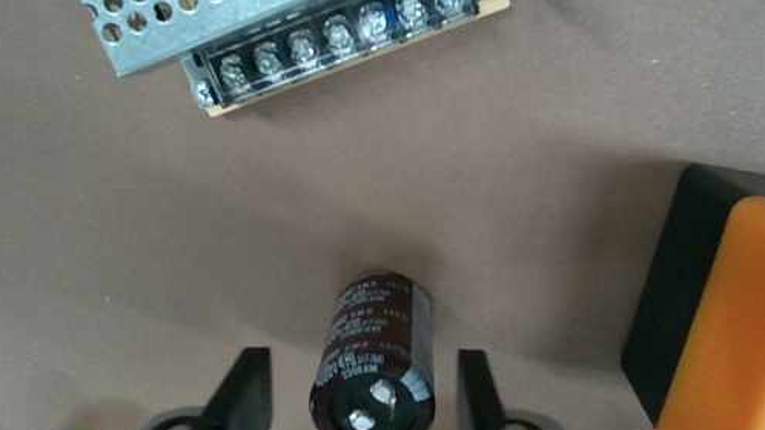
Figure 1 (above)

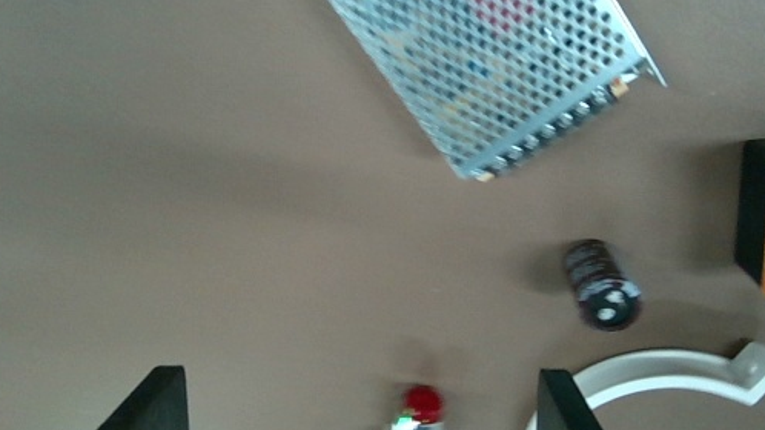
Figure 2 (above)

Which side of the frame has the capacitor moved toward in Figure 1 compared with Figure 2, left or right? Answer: Left.
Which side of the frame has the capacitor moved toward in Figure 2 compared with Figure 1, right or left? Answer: Right.
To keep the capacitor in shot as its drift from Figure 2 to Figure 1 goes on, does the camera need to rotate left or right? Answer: Left.
